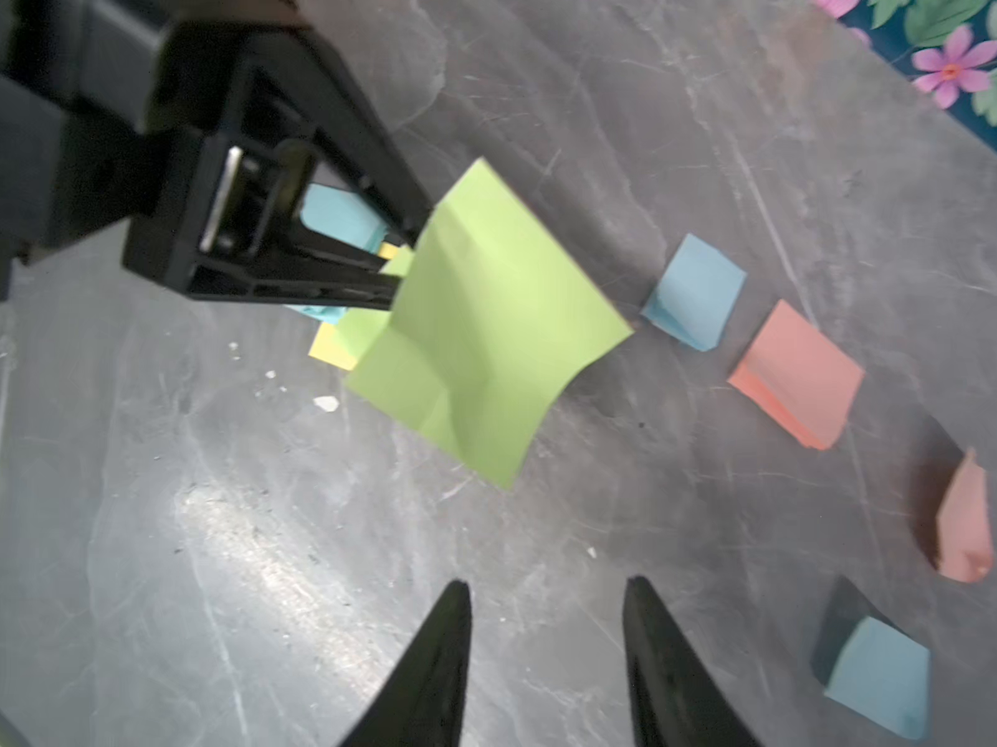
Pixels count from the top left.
> left or right of the gripper, the green page?
left
> fingertips to the green page, forward component along the tool axis only? [mm] Leave out the unit.
62
